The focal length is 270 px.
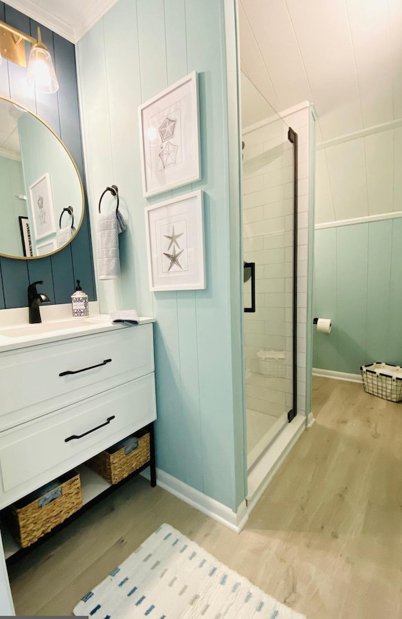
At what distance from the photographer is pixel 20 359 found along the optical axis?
0.87 m

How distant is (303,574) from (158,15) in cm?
236

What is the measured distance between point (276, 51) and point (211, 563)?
252cm

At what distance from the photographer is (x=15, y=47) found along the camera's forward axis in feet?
4.35

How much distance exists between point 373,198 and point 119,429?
281 centimetres

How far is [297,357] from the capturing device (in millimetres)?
2033

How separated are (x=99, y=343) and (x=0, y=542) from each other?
0.65m

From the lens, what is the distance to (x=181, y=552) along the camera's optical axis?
1.07m

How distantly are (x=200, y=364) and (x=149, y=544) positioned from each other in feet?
2.64

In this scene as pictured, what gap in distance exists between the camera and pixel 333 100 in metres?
1.87

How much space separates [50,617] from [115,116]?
2.10 m

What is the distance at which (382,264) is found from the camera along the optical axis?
2619 mm

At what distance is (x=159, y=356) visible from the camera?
1.37 m

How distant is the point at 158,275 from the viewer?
4.24 ft

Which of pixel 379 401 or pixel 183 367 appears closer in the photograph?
pixel 183 367

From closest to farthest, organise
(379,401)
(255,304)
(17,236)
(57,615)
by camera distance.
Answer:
1. (57,615)
2. (17,236)
3. (255,304)
4. (379,401)

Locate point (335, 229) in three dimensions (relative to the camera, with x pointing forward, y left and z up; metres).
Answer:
(2.83, -1.40, 0.83)

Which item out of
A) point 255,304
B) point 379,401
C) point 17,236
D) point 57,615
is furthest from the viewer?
point 379,401

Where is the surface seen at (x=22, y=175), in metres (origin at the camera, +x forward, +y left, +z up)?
(1.36, 0.91, 0.68)

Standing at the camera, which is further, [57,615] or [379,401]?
[379,401]

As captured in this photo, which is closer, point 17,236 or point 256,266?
point 17,236

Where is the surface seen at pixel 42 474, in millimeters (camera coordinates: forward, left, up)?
(943, 580, -603)

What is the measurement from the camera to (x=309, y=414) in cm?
208
